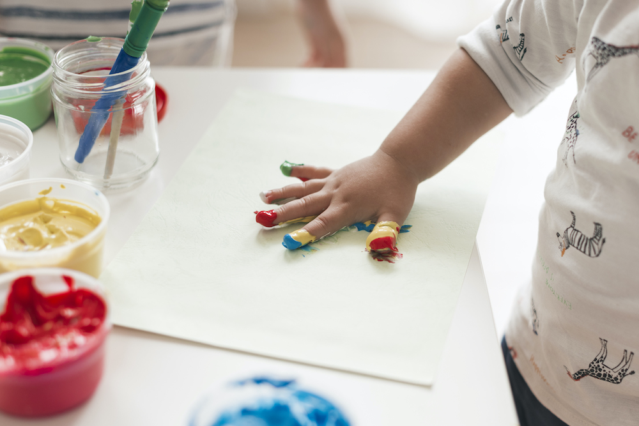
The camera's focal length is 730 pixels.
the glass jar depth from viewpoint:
50.8 cm
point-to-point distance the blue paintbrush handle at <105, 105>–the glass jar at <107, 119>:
1.1 cm
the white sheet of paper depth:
45.6 cm
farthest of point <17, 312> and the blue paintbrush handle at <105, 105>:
The blue paintbrush handle at <105, 105>
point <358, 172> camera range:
52.9 cm
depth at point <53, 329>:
38.5 cm
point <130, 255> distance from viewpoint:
47.4 cm
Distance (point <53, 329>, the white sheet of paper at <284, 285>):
13.9 cm
